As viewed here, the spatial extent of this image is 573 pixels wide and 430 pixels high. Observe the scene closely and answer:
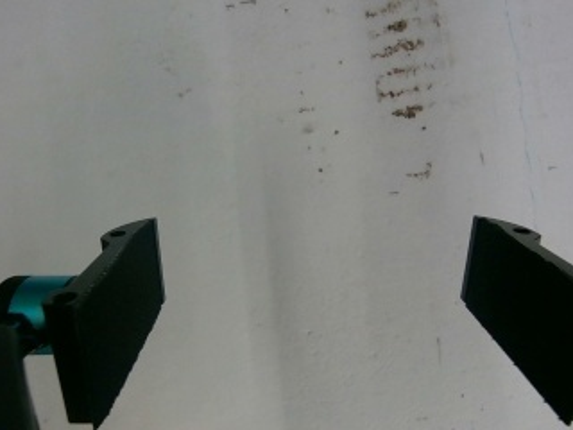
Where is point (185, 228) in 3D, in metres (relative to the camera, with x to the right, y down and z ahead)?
(-0.054, 0.007, 0.205)

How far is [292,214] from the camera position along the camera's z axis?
20.9 cm

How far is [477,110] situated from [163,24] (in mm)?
173

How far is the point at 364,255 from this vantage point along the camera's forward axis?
0.212 m

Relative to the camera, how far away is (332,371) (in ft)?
0.699

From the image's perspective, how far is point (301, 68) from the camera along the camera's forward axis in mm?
206

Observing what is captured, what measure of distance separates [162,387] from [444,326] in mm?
157

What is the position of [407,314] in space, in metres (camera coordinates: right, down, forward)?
(0.066, 0.054, 0.214)

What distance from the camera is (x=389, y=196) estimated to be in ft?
0.694

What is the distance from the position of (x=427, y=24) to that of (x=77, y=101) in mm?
189

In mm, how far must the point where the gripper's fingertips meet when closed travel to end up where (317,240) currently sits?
98

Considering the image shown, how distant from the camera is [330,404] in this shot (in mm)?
214

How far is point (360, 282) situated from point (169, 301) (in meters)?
0.103

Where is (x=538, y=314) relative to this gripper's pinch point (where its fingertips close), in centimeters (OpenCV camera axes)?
(4.6, 1.3, -3.4)

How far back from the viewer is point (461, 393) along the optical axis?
8.57 inches

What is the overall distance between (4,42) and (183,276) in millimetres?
154

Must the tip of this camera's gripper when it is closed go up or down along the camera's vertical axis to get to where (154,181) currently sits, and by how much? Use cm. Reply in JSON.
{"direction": "up", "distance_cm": 2.4}

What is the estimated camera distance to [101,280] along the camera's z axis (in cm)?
6.9

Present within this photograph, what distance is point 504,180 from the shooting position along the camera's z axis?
215 millimetres

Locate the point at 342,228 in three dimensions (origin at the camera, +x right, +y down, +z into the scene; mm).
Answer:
(30, 7, 211)

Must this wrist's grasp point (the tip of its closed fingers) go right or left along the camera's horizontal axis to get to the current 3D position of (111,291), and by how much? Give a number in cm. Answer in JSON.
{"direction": "left", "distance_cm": 3.8}

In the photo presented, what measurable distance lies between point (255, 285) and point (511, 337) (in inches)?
5.48
